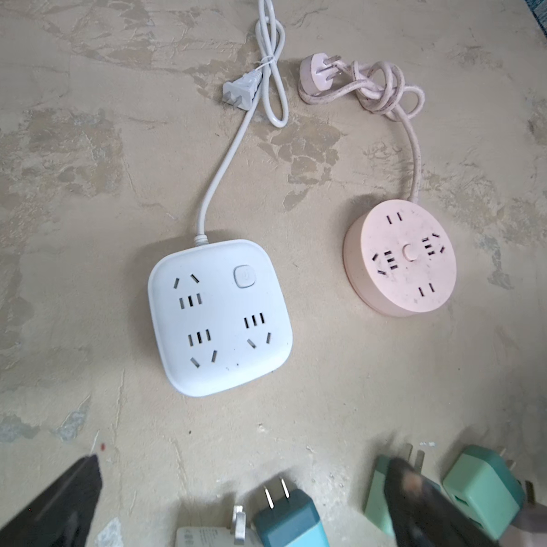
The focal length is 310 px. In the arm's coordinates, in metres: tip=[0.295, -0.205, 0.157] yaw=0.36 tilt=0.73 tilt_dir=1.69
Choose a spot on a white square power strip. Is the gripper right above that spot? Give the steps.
White square power strip: at (219, 312)
Where the gripper would land: (201, 389)
Offset right in the picture ≈ 0.011 m
Offset up in the picture ≈ 0.048 m
Picture right, in the arm's axes = (cos(yaw), sin(yaw)) = (cos(0.36), sin(0.36)) = (0.936, 0.352)
Picture up, in the arm's axes = (-sin(yaw), cos(yaw)) = (-0.352, 0.936)
Move = offset right × picture right + offset up × picture up = 0.011 × (0.936, 0.352) + 0.048 × (-0.352, 0.936) = (-0.007, 0.049) m
New position = tip + move = (0.295, -0.205) + (-0.007, 0.049) = (0.288, -0.156) m
Distance to move = √((-0.007)² + 0.049²) = 0.049 m
Lined up (within 0.02 m)? 0.049 ≥ 0.02, so no
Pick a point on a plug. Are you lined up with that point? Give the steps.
Plug: at (289, 525)
Where the gripper would land: (201, 389)
Offset right in the picture ≈ 0.059 m
Offset up in the picture ≈ -0.080 m
Picture right, in the arm's axes = (cos(yaw), sin(yaw)) = (cos(0.36), sin(0.36)) = (0.936, 0.352)
Picture up, in the arm's axes = (-sin(yaw), cos(yaw)) = (-0.352, 0.936)
Move = offset right × picture right + offset up × picture up = 0.059 × (0.936, 0.352) + (-0.080) × (-0.352, 0.936) = (0.083, -0.054) m
New position = tip + move = (0.295, -0.205) + (0.083, -0.054) = (0.378, -0.259) m
Distance to move = √(0.083² + (-0.054)²) = 0.099 m
Lined up (within 0.02 m)? 0.099 ≥ 0.02, so no
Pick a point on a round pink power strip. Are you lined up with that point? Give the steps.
Round pink power strip: at (398, 253)
Where the gripper would land: (201, 389)
Offset right in the picture ≈ 0.174 m
Offset up in the picture ≈ 0.101 m
Picture right, in the arm's axes = (cos(yaw), sin(yaw)) = (cos(0.36), sin(0.36)) = (0.936, 0.352)
Picture up, in the arm's axes = (-sin(yaw), cos(yaw)) = (-0.352, 0.936)
Move = offset right × picture right + offset up × picture up = 0.174 × (0.936, 0.352) + 0.101 × (-0.352, 0.936) = (0.127, 0.156) m
New position = tip + move = (0.295, -0.205) + (0.127, 0.156) = (0.422, -0.049) m
Distance to move = √(0.127² + 0.156²) = 0.201 m
Lined up (within 0.02 m)? 0.201 ≥ 0.02, so no
